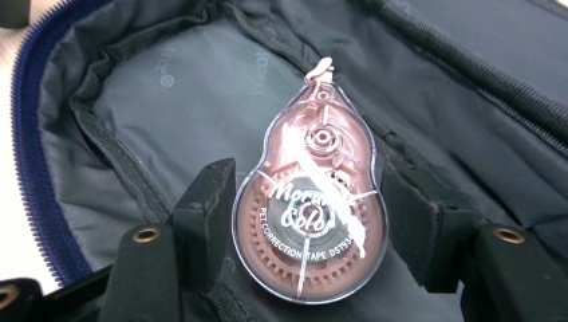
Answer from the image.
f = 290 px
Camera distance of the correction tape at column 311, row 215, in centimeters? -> The depth is 7.6 centimeters.
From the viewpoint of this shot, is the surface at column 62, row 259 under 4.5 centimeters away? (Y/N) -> N
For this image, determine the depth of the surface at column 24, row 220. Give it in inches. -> 5.1 inches.
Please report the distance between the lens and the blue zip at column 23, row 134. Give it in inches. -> Estimated at 3.8 inches.
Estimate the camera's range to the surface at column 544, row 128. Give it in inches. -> Depth: 3.6 inches.
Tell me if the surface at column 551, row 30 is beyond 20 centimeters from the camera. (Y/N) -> N
